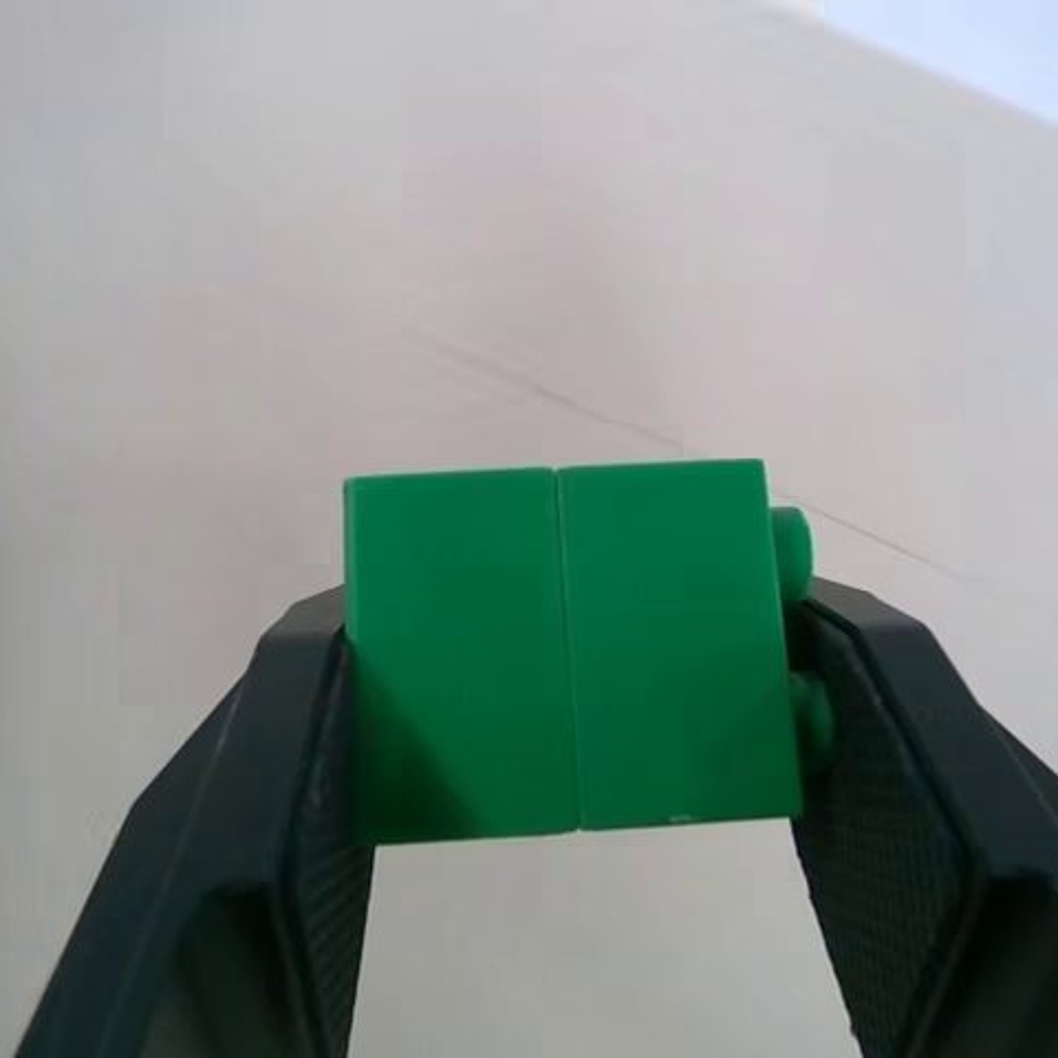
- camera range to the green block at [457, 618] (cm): 7.8
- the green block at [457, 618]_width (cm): 1.9
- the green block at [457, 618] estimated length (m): 0.032
